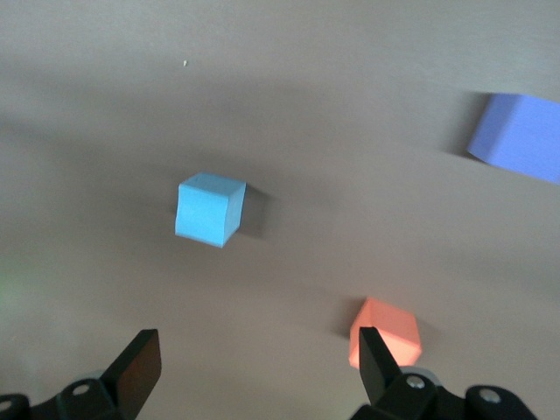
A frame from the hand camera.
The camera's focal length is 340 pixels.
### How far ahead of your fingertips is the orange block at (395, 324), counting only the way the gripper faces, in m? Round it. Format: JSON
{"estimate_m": 0.23}

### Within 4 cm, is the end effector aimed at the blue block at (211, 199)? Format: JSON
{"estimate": false}

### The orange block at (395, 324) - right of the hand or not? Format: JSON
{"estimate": true}

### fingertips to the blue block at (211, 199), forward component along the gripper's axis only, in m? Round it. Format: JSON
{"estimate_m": 0.21}

